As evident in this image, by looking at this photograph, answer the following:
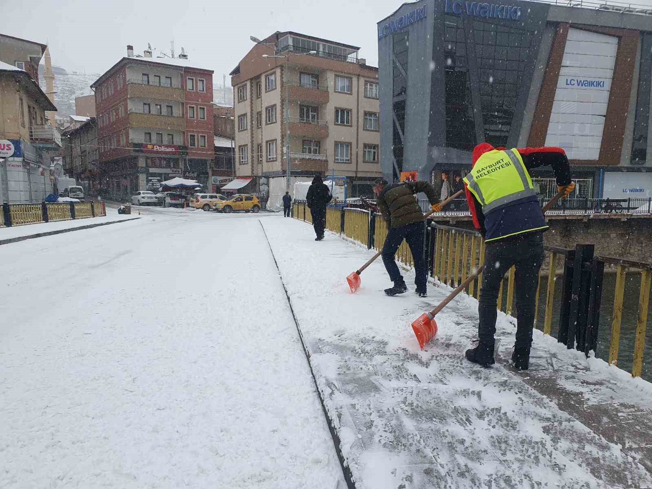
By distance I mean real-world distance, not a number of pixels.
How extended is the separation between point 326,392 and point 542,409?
4.37 ft

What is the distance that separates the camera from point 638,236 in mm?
25875

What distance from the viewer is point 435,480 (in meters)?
2.01

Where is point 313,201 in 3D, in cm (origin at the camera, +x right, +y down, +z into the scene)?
(-34, -113, 1126)

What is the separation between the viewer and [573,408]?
2646 mm

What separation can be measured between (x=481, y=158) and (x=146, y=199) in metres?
39.8

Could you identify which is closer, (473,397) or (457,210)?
(473,397)

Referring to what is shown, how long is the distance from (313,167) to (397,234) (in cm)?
3472

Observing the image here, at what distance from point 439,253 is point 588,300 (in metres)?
2.75

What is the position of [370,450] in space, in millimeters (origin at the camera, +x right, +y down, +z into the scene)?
(227, 1056, 2209)

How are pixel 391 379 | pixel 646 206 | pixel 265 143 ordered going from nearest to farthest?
pixel 391 379, pixel 646 206, pixel 265 143

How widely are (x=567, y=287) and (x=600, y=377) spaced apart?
2.47ft

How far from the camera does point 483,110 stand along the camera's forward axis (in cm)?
3105

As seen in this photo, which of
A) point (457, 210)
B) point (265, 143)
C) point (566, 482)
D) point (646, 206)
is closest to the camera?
point (566, 482)

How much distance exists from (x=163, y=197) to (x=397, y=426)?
40.7m

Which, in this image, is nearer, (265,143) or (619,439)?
(619,439)

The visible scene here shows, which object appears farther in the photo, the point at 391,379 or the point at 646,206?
the point at 646,206

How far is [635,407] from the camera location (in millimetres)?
2656

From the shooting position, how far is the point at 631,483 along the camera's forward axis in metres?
1.98

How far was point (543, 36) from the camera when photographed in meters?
31.5

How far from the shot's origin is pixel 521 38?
31078mm

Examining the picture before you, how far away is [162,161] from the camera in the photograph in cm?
4556

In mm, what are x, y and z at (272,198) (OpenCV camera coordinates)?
(-4895, -4156, 39000)
